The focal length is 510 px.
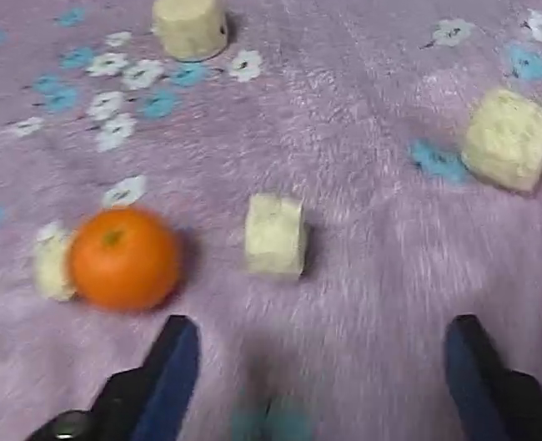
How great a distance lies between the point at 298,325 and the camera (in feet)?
0.501

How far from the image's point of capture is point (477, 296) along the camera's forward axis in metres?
0.146

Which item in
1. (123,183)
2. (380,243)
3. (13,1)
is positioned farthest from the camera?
(13,1)

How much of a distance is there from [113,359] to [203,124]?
10.7 centimetres

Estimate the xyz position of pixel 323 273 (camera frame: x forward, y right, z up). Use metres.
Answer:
(0.162, 0.016, -0.017)

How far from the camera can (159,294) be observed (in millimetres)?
154

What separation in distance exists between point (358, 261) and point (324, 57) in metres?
0.114

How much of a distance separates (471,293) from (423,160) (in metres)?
0.056

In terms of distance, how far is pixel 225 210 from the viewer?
184 mm

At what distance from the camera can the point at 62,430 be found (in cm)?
7.8

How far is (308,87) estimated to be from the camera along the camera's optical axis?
0.220 metres

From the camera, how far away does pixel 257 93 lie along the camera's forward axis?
223 mm

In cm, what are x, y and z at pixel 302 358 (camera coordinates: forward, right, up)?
(14.6, 0.9, -4.0)

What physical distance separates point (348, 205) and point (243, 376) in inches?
2.70

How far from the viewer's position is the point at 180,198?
0.191m

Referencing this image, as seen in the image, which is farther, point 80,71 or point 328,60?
point 80,71

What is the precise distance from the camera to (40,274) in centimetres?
15.9

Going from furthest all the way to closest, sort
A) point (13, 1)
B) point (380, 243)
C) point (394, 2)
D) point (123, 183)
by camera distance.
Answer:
point (13, 1), point (394, 2), point (123, 183), point (380, 243)

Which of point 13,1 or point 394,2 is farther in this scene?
point 13,1

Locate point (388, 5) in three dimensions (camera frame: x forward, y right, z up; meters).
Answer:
(0.252, 0.061, 0.115)

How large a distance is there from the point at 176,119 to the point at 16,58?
0.499 feet

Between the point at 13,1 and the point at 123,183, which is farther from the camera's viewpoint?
the point at 13,1

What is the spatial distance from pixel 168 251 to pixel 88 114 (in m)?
0.114
